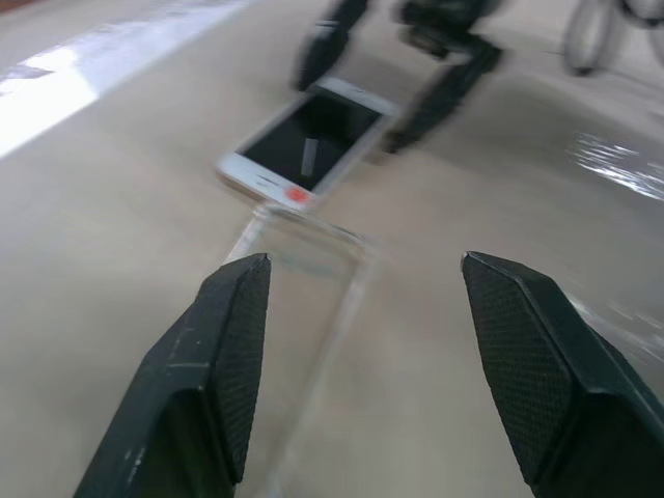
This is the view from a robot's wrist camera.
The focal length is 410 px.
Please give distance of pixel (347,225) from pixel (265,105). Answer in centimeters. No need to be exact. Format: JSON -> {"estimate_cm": 10}
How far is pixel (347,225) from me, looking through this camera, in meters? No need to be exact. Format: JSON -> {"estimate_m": 0.20}
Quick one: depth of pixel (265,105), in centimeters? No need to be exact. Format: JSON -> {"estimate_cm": 25}
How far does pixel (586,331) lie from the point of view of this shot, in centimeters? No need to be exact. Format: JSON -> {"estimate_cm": 6}
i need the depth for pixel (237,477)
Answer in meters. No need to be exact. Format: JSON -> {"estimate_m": 0.07}
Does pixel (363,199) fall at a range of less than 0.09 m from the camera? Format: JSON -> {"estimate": false}
